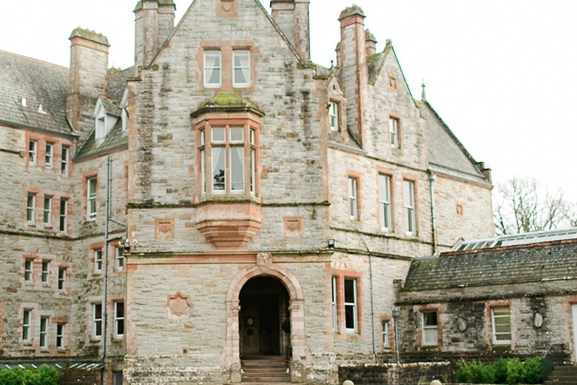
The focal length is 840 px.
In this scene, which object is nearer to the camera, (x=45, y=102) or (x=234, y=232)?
(x=234, y=232)

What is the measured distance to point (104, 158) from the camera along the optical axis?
40690 mm

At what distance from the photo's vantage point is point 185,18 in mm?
31068

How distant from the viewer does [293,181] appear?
3026 centimetres

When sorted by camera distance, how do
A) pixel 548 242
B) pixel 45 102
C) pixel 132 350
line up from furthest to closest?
1. pixel 45 102
2. pixel 548 242
3. pixel 132 350

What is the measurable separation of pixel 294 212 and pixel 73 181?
55.7ft

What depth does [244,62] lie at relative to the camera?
1223 inches

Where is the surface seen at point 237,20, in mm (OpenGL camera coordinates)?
(-1888, 6415, -31260)

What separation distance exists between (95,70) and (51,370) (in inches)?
769

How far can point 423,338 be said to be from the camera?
3693 centimetres

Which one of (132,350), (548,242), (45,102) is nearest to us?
(132,350)

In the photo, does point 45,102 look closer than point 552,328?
No

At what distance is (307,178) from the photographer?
30.3m

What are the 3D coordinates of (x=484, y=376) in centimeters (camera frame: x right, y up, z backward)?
(687, -650, -2991)

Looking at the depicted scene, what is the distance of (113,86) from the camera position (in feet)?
151

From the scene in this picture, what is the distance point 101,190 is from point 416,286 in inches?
619

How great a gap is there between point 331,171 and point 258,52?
8.02 m

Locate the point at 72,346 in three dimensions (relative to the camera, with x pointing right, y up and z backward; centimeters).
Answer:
(-1065, -762, -4082)

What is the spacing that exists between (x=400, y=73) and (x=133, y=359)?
21.1 m

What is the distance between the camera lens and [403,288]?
38289mm

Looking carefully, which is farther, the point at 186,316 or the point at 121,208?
the point at 121,208

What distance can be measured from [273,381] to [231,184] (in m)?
7.01

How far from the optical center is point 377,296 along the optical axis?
37.6 meters
